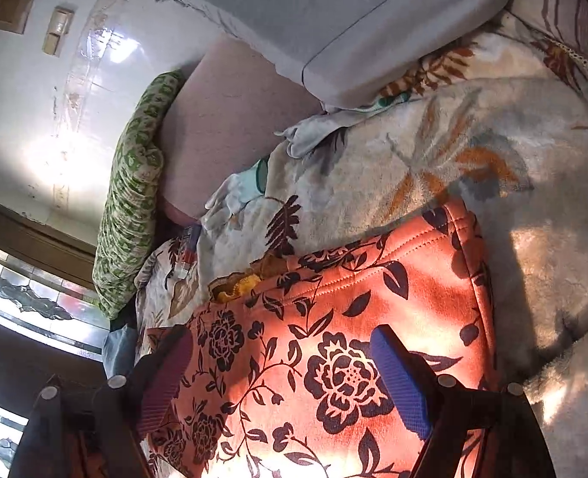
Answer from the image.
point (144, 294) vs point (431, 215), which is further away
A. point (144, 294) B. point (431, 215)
A
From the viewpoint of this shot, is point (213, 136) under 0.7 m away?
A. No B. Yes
B
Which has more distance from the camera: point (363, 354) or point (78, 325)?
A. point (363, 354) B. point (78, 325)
B
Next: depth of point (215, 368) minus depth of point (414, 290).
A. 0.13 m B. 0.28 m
A
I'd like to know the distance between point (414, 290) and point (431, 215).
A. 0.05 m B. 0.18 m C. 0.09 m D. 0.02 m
A
